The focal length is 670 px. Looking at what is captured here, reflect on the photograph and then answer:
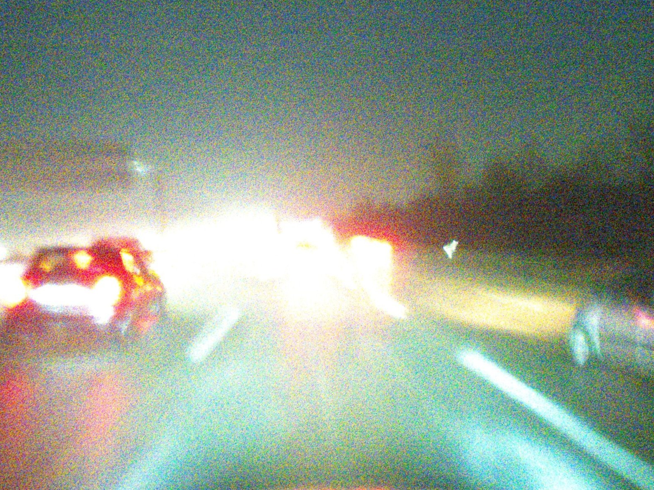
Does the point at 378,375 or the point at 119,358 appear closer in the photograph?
the point at 378,375

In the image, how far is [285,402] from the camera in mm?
6646

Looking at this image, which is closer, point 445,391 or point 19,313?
point 445,391

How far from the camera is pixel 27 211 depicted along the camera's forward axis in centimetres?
781

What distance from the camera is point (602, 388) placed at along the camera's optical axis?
7.31 m

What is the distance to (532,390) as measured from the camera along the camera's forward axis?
7.15 meters

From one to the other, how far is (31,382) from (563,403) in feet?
19.4

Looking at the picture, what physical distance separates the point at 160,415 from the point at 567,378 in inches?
182

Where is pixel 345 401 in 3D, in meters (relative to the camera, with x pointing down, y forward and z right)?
(1.47, 6.66, 0.18)

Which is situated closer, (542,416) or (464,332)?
(542,416)

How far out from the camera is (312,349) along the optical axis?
9.74 metres

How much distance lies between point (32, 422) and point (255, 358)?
3.82m

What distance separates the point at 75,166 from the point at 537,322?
49.3 m

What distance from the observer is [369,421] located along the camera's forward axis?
5.92m

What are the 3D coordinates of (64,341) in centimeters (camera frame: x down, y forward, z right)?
(108, 784, -306)

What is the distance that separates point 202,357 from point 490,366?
382cm

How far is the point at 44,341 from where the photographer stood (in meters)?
7.88

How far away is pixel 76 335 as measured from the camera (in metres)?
7.94

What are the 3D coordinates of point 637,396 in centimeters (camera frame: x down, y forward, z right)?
(149, 693, 319)

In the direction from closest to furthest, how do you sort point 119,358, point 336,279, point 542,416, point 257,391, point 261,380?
point 542,416 < point 257,391 < point 261,380 < point 119,358 < point 336,279

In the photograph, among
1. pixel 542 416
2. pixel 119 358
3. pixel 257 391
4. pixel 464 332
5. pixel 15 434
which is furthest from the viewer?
pixel 464 332

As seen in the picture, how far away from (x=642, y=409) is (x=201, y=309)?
10.8m

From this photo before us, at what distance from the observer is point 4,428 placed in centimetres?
559
